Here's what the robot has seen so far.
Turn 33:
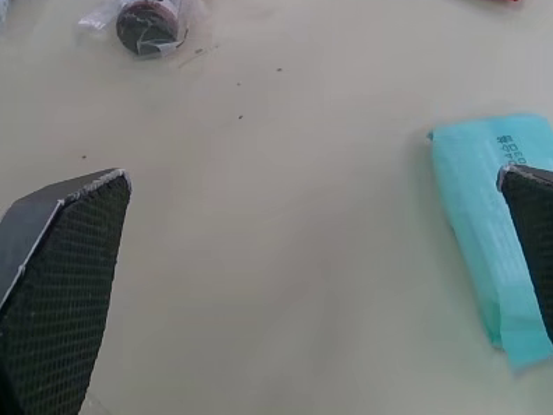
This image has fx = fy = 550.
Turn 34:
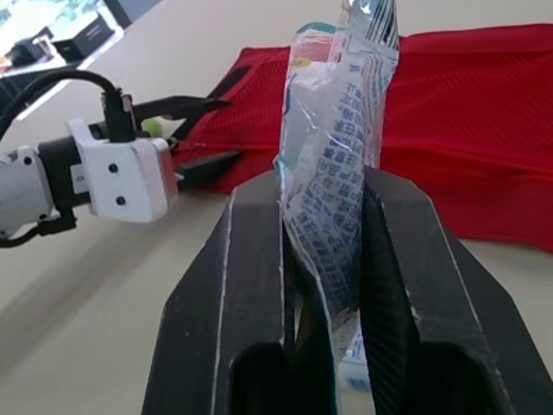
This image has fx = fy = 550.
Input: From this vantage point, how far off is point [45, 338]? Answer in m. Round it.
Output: about 0.37 m
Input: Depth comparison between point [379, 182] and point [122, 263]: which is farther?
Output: point [122, 263]
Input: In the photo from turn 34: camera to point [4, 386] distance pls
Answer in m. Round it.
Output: about 0.35 m
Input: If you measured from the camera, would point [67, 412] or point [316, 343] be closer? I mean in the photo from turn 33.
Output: point [67, 412]
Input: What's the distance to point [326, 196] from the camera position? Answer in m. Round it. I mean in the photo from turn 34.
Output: about 0.07 m
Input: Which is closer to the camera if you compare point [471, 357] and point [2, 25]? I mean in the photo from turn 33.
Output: point [471, 357]
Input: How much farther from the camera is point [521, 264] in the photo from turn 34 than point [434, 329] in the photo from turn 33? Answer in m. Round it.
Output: 0.08 m
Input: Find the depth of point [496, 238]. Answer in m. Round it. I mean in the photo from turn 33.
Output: about 0.19 m
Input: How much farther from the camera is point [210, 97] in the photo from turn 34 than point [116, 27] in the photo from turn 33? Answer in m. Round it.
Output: 0.25 m
